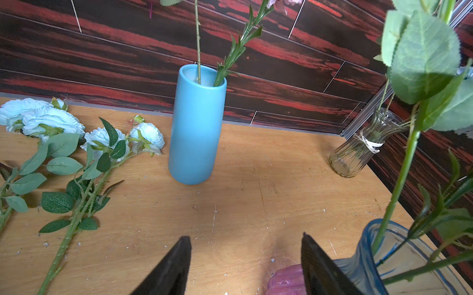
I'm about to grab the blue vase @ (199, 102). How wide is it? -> 82 millimeters
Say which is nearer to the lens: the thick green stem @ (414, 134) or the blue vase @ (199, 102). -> the thick green stem
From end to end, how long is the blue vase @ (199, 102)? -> 219 millimeters
